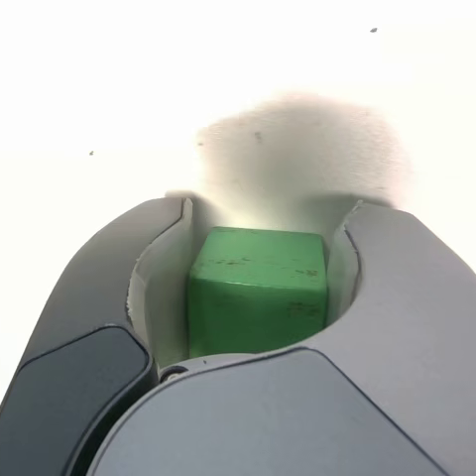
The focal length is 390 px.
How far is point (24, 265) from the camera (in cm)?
18.4
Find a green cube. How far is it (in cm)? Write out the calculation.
Pixel: (256, 287)
Opposite edges: (187, 292), (326, 292)
Span in pixels = 326 - 187 = 139 px
Actual span ≈ 4.0 cm
Depth = focal length × actual span / span in pixels = 390 × 4.0 / 139 = 11.2 cm
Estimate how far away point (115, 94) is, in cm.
14.1
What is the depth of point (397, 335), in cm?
6.3
